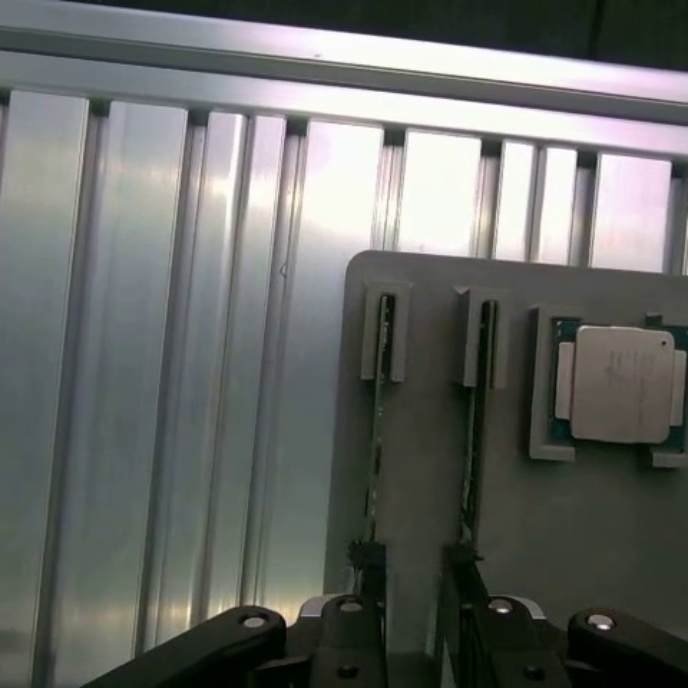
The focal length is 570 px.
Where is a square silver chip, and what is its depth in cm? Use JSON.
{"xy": [622, 364], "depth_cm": 20.9}
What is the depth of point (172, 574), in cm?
22.4
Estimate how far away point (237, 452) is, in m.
0.23
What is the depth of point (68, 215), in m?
0.22
